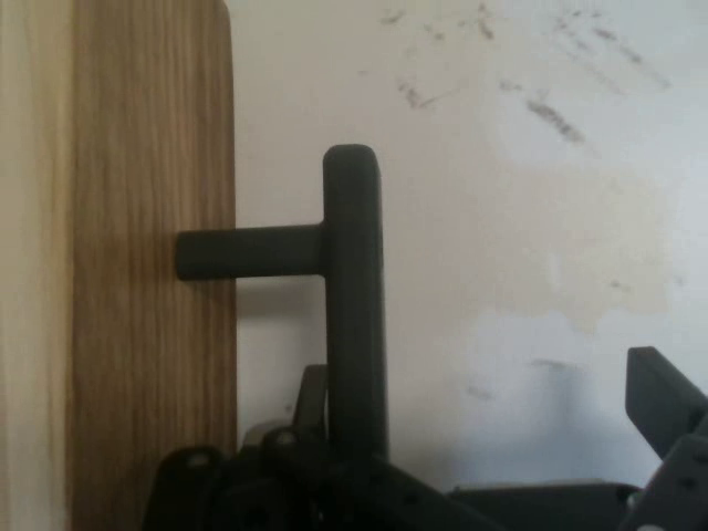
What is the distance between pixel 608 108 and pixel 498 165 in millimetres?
42

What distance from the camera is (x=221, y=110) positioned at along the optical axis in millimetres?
234

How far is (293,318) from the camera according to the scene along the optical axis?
0.24 metres

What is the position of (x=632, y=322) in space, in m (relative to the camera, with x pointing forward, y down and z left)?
(0.227, 0.020, -0.094)

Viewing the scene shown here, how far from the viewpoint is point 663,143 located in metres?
0.23

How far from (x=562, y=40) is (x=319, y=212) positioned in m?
0.11

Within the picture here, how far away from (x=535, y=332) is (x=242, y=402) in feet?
0.35

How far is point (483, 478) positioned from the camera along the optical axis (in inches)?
9.01

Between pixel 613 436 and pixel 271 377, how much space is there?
0.12 metres

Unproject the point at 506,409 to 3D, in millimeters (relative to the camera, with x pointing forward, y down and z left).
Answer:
(230, 50, -52)

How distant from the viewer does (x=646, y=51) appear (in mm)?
236

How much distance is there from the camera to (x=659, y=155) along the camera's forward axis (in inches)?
9.12

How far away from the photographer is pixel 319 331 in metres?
0.24

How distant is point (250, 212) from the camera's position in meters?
0.25

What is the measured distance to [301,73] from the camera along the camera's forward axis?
251 millimetres

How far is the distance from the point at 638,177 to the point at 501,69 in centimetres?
6.1

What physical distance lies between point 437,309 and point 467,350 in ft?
0.06

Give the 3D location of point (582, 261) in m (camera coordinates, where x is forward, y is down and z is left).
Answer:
(0.232, -0.001, -0.078)
